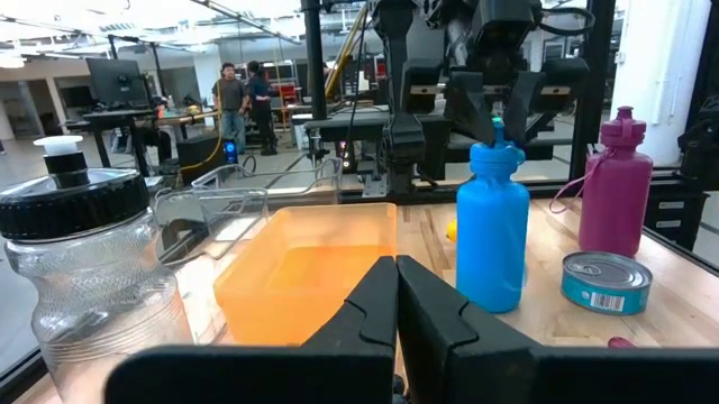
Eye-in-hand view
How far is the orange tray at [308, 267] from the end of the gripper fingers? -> Close to 433 mm.
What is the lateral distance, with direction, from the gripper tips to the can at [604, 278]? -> Roughly 248 mm to the right.
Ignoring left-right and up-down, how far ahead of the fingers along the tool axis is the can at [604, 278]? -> Close to 241 mm.
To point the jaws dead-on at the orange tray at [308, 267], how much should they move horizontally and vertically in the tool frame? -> Move the gripper 90 mm to the left and 209 mm down.
